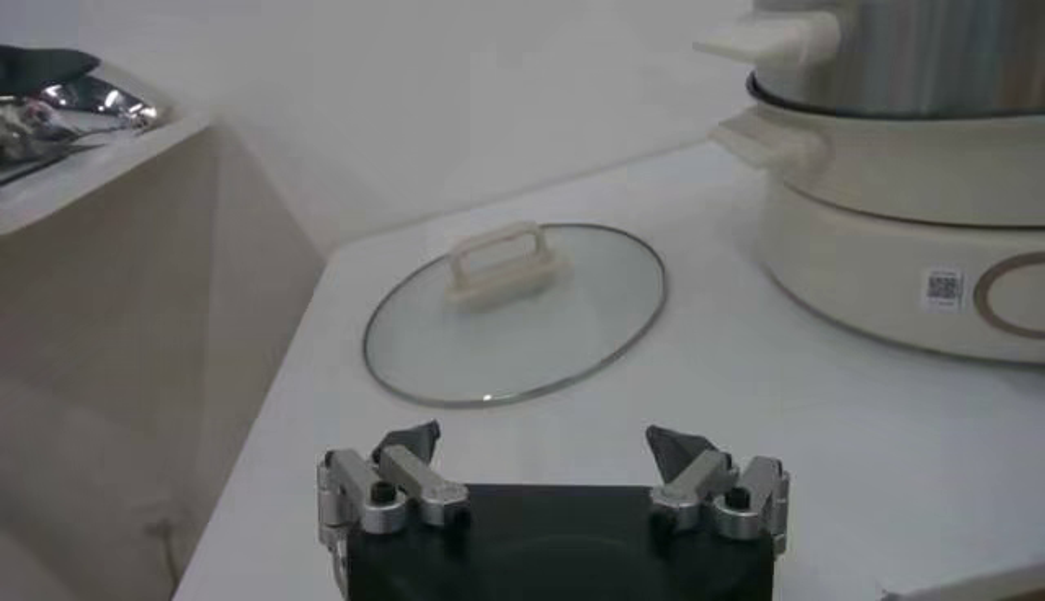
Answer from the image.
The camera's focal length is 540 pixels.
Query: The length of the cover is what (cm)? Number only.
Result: 27.7
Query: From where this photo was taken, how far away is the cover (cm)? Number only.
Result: 46.5
